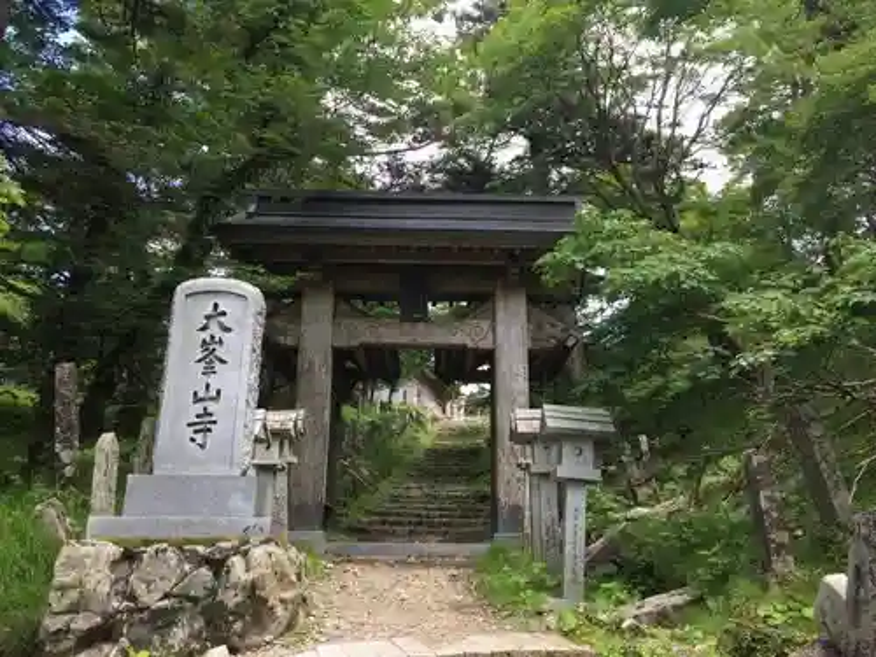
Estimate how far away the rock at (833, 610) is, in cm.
433.6
